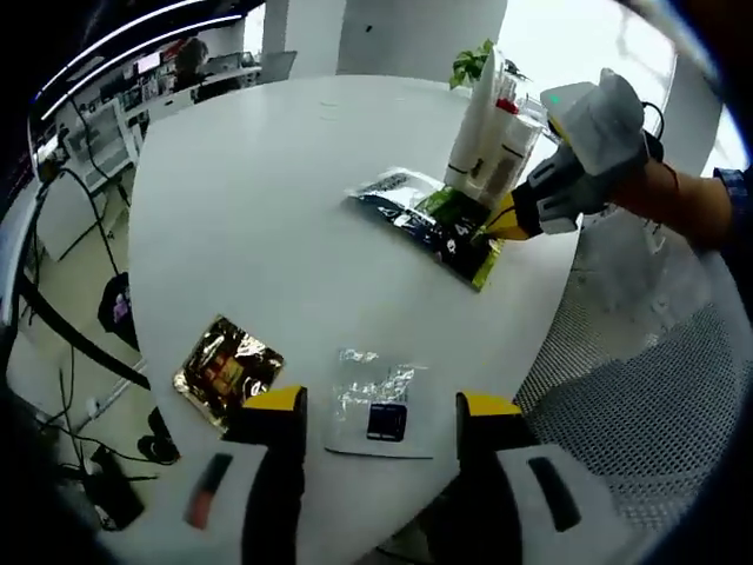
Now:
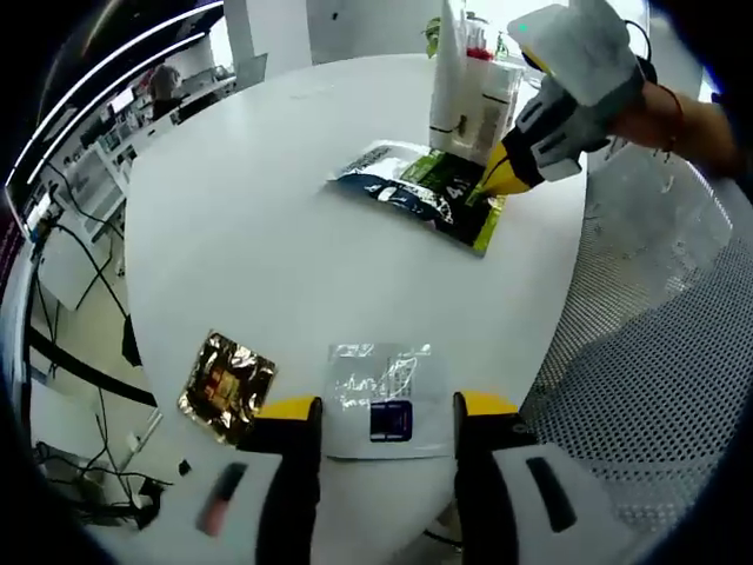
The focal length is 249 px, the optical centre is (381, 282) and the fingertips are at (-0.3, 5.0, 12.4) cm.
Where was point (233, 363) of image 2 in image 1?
[239, 351]
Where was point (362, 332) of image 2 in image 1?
[365, 341]
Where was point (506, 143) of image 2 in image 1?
[515, 194]
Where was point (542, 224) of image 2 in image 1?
[534, 270]
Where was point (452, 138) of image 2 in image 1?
[466, 179]
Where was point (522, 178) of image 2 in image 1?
[524, 228]
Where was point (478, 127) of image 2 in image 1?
[491, 173]
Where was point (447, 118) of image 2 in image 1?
[465, 159]
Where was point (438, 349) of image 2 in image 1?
[432, 365]
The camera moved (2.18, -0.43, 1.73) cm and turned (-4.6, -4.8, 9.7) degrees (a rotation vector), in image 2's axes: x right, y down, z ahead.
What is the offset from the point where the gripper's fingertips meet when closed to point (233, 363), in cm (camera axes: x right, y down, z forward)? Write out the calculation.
In image 1: (239, 351)
Lens distortion: too large to triangulate
Estimated depth ≈ 13.2 cm
Right of the camera ≈ -9.4 cm
Down from the camera ≈ 5.2 cm
From the fingertips = (right, down, depth) - fingertips = (-9.4, 5.2, 13.2) - (-0.3, 5.0, 12.4) = (-9.1, 0.2, 0.8) cm
Between the fingers? no
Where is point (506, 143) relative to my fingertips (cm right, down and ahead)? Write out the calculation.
In image 1: (515, 194)
Lens distortion: too large to triangulate
Estimated depth ≈ 16.7 cm
Right of the camera ≈ 10.6 cm
Down from the camera ≈ -11.8 cm
From the fingertips = (right, down, depth) - fingertips = (10.6, -11.8, 16.7) - (-0.3, 5.0, 12.4) = (10.9, -16.8, 4.3) cm
Between the fingers? no
